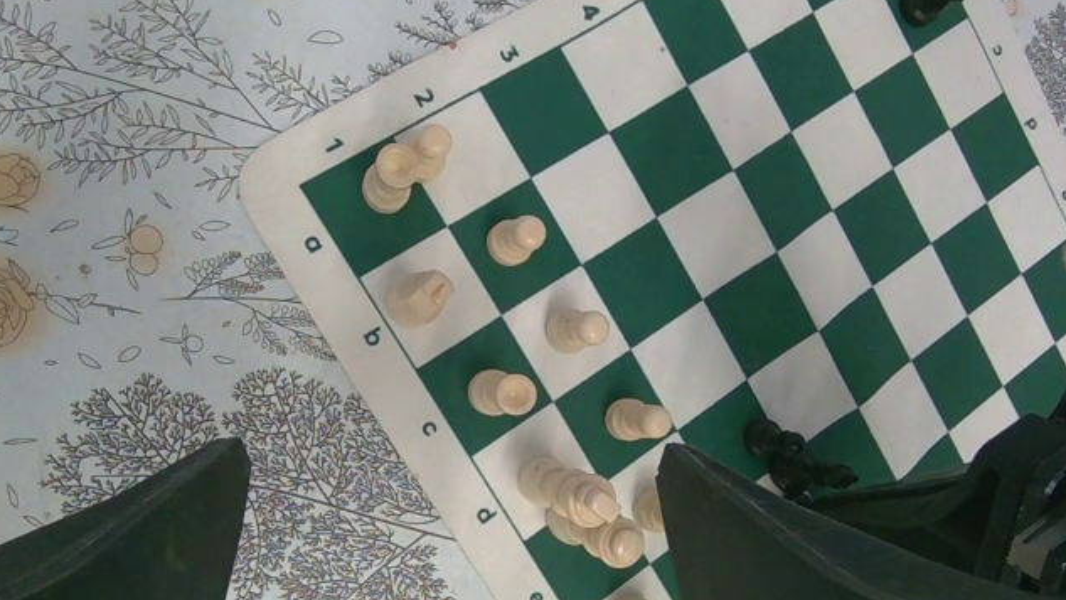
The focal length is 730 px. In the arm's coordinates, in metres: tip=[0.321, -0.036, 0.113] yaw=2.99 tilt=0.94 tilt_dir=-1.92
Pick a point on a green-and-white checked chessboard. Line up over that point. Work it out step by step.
Green-and-white checked chessboard: pixel (782, 157)
Where the gripper would land: (380, 434)
Error right in the picture ~ 0.161 m
Error up in the picture ~ 0.112 m
Picture right, in the arm's axes = (cos(yaw), sin(yaw)) = (cos(2.99), sin(2.99)) = (-0.989, 0.151)
Picture up, in the arm's axes = (-sin(yaw), cos(yaw)) = (-0.151, -0.989)
Move = error right * picture right + error up * picture up = 0.161 * (-0.989, 0.151) + 0.112 * (-0.151, -0.989) = (-0.176, -0.086) m
Goal = tip + move = (0.321, -0.036) + (-0.176, -0.086) = (0.145, -0.122) m
Distance to move = sqrt((-0.176)**2 + (-0.086)**2) = 0.196 m
Lined up before moving (within 0.02 m)? 0.196 >= 0.02, so no
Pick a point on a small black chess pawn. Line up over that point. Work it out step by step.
Small black chess pawn: pixel (927, 0)
Where the gripper would land: (380, 434)
Error right in the picture ~ 0.225 m
Error up in the picture ~ 0.182 m
Picture right, in the arm's axes = (cos(yaw), sin(yaw)) = (cos(2.99), sin(2.99)) = (-0.989, 0.151)
Picture up, in the arm's axes = (-sin(yaw), cos(yaw)) = (-0.151, -0.989)
Move = error right * picture right + error up * picture up = 0.225 * (-0.989, 0.151) + 0.182 * (-0.151, -0.989) = (-0.250, -0.146) m
Goal = tip + move = (0.321, -0.036) + (-0.250, -0.146) = (0.071, -0.182) m
Distance to move = sqrt((-0.250)**2 + (-0.146)**2) = 0.290 m
Lined up before moving (within 0.02 m)? 0.290 >= 0.02, so no
